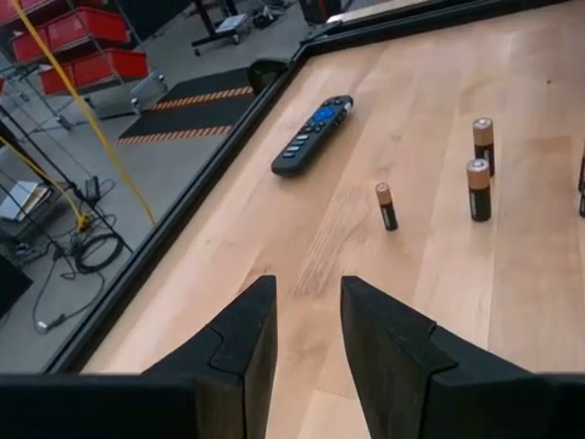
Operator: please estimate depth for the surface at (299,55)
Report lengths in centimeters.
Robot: 63.5 centimeters
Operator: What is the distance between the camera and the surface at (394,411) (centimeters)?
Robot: 7.2 centimeters
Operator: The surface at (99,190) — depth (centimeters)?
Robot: 259.7 centimeters
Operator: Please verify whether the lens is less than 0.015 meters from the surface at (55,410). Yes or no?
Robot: no
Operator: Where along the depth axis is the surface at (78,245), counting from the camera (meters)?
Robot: 2.170 meters
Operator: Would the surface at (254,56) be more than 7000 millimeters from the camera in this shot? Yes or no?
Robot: no
